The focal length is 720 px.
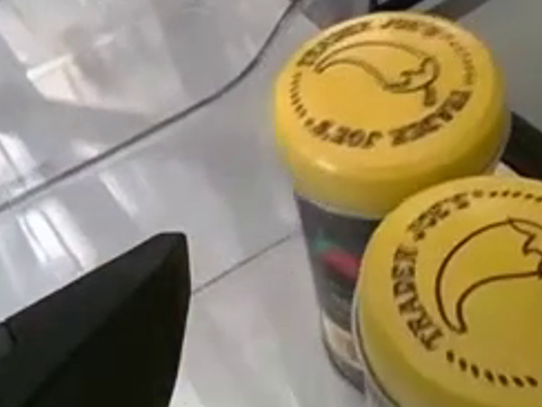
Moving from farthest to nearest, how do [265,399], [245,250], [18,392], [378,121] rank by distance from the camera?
[245,250] → [265,399] → [378,121] → [18,392]

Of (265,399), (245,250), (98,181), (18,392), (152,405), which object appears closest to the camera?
(18,392)

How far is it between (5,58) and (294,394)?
21.9 centimetres

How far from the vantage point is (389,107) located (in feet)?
0.492

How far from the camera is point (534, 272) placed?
112 mm

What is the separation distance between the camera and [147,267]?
0.093 m

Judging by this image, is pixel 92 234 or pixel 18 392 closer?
pixel 18 392

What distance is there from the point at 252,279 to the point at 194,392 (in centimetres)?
4.2

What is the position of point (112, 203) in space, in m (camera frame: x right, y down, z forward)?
(-0.060, -0.001, 0.284)

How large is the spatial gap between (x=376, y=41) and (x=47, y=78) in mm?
212

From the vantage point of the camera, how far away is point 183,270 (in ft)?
0.346

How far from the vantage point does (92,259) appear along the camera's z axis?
10.59 inches

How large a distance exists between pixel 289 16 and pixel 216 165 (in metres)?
0.093

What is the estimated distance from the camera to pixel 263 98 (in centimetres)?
30.5

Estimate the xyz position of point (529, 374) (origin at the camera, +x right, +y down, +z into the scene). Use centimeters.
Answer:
(3.7, 2.4, 10.3)

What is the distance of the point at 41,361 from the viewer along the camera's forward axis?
69 millimetres

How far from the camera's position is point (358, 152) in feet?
0.477

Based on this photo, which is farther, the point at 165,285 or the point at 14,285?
the point at 14,285

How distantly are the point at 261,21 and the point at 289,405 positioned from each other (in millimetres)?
185

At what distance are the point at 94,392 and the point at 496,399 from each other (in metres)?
0.057

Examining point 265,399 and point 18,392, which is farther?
point 265,399

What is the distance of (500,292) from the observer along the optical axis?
0.111m

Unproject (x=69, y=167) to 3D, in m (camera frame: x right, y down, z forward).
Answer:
(-0.080, -0.015, 0.298)
